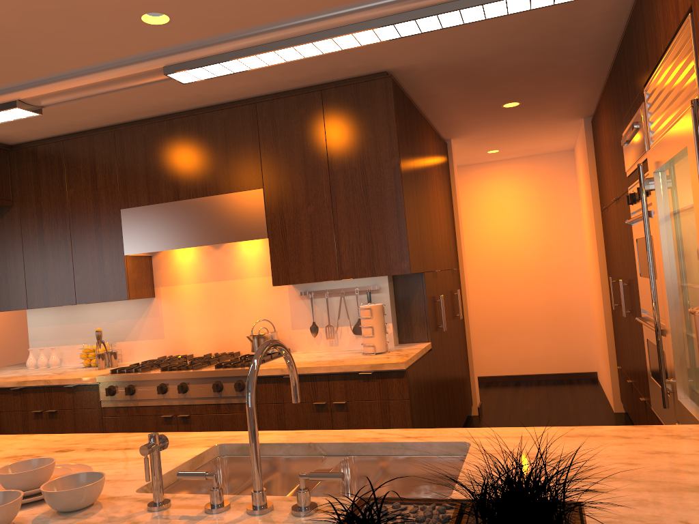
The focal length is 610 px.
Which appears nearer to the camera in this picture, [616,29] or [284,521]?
[284,521]

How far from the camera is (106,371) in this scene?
400cm

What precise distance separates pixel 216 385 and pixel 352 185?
1.41 meters

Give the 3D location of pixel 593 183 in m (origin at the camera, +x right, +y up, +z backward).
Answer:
(2.14, 0.69, -5.31)

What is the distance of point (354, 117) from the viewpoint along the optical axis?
3636mm

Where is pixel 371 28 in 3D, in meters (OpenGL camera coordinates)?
(0.04, 0.43, -1.10)

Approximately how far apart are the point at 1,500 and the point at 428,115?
4.03 m

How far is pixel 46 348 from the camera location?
4718mm

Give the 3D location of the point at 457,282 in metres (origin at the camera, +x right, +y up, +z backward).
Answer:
(0.97, -0.19, -5.43)

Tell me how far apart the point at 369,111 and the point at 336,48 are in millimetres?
2465

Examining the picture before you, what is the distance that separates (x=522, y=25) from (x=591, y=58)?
0.86m

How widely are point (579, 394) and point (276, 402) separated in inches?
152

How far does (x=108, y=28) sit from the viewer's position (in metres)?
2.71

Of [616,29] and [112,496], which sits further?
[616,29]

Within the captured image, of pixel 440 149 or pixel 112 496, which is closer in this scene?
pixel 112 496

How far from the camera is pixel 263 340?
3899 mm

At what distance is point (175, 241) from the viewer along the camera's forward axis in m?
4.01

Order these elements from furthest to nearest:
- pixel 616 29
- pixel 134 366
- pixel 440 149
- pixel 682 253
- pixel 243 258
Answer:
1. pixel 440 149
2. pixel 243 258
3. pixel 134 366
4. pixel 616 29
5. pixel 682 253

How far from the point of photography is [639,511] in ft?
3.55

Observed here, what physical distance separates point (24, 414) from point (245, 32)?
3.70 meters

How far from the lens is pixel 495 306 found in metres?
7.13

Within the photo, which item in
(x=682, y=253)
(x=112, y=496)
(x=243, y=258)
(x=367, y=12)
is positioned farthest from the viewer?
(x=243, y=258)

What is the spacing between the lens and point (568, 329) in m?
6.88
